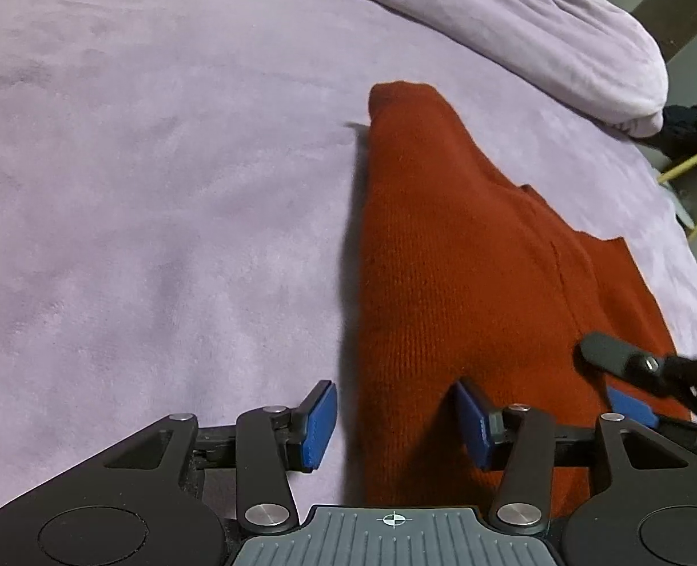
distance from camera to point (685, 38) in mm? No need to be exact. Say it as you would aloud. one thousand nine hundred fifteen millimetres
distance from camera to the rust-red knitted garment @ (449, 253) in mm? No need to be exact. Say it as you would aloud. one hundred eighty-seven millimetres
distance from camera to the purple bedspread @ (134, 167) in mm? No need to be exact. Say it as you would aloud. two hundred four millimetres
